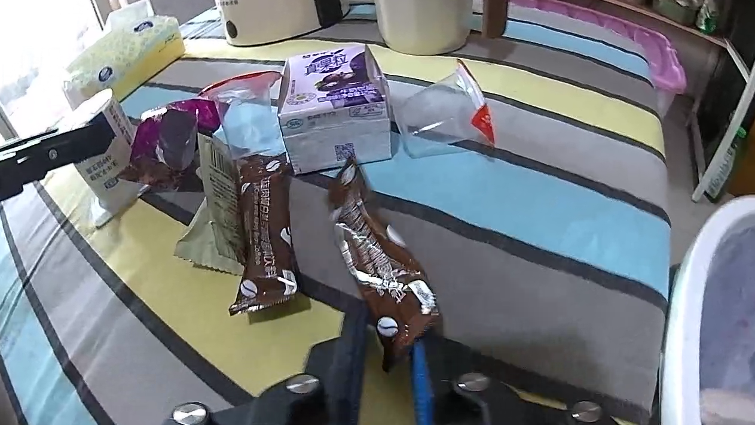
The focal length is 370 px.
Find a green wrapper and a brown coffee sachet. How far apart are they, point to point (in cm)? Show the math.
Green wrapper: at (213, 214), depth ≈ 14.5 cm
Brown coffee sachet: at (377, 262), depth ≈ 12.7 cm
Offset in the image plane ≈ 7.2 cm
Depth offset = 14.5 - 12.7 = 1.8 cm
Distance = √(offset in the image plane² + depth offset²) = √(7.2² + 1.8²) = 7.4 cm
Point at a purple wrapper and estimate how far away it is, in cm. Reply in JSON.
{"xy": [171, 136], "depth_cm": 16.1}
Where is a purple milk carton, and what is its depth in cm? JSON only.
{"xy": [335, 106], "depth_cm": 15.8}
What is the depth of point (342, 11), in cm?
33.0
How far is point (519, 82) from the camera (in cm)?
22.3
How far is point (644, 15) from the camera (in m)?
0.73
